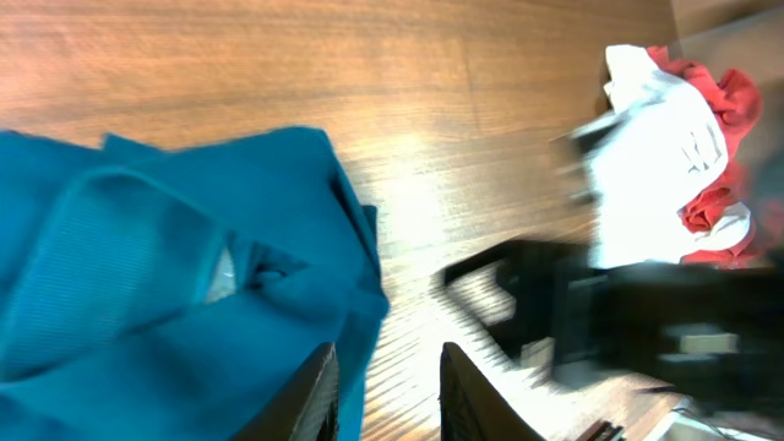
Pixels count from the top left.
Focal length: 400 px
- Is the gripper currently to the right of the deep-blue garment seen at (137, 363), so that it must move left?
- Yes
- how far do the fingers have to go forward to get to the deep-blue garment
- About 10.0 centimetres
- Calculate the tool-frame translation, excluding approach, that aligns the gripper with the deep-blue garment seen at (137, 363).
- Left by 15.0 centimetres; down by 10.5 centimetres
